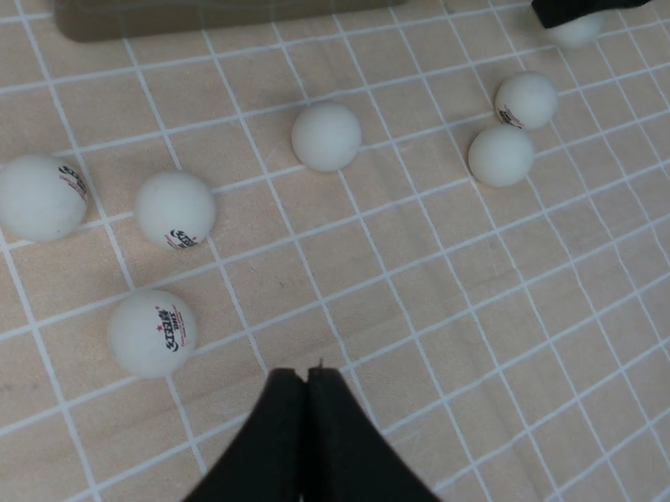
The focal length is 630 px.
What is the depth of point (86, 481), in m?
0.284
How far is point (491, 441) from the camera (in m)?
0.377
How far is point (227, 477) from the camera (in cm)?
7.9
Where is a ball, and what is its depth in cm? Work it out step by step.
Position in the image: (38, 192)
Opposite edges: (38, 155), (38, 241)
Size in the image = 241 - 155 = 86 px
Real size ≈ 3.8 cm
Depth = focal length · real size / size in the image = 630 · 3.8 / 86 = 27.8 cm
